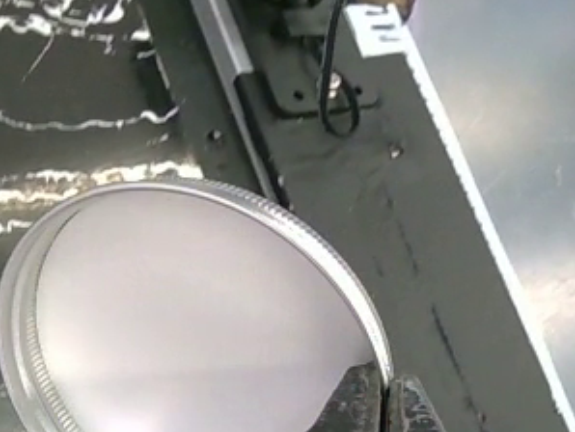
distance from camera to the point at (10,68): 389 mm
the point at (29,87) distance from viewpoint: 388 mm
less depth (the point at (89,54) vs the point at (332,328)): the point at (332,328)
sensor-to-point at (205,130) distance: 415 mm
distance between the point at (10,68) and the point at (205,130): 95 mm
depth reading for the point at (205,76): 430 mm
